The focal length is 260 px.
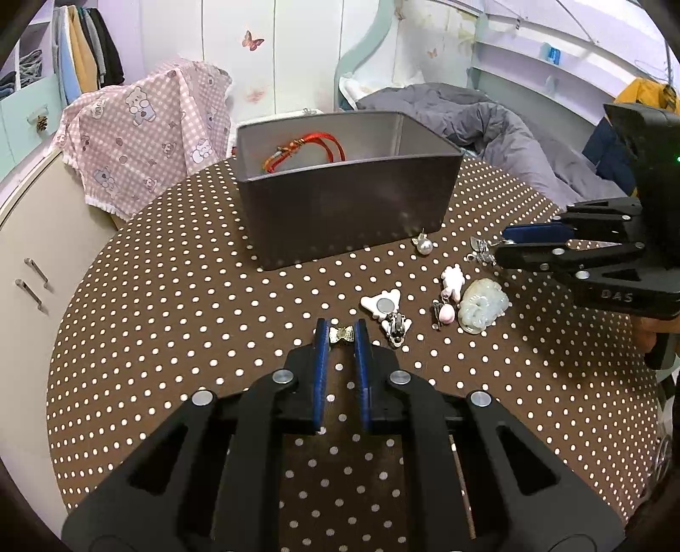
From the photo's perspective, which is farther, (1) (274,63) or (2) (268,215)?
(1) (274,63)

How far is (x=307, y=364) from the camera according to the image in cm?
8.3

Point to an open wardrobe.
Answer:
[85,51]

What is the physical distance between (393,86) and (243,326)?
1797mm

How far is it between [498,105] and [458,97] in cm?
52.4

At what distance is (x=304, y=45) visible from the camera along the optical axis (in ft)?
3.615

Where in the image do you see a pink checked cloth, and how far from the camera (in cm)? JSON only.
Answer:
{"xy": [140, 127], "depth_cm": 55.2}

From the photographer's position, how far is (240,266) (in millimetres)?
169

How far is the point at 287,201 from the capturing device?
5.28 inches

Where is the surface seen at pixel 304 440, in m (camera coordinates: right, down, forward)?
(-0.017, 0.082, 0.100)

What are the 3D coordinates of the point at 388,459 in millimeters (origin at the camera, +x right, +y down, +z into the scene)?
(22, 90, 94)

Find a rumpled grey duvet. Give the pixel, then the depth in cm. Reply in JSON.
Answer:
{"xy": [488, 123], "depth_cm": 84.8}

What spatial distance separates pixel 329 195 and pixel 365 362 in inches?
3.58

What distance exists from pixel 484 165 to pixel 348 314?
0.945ft

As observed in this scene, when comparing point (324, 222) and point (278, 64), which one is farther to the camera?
point (278, 64)

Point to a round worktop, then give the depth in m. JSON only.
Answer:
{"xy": [169, 306], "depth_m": 0.143}

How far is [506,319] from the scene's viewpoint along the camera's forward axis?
0.145 metres

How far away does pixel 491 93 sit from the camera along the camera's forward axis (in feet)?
4.830

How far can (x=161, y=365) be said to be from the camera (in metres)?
0.117

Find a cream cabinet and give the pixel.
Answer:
(30, 254)

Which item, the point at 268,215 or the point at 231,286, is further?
the point at 231,286

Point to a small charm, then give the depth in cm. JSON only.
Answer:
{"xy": [342, 333], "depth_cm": 13.4}

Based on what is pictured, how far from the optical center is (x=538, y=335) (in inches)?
5.32
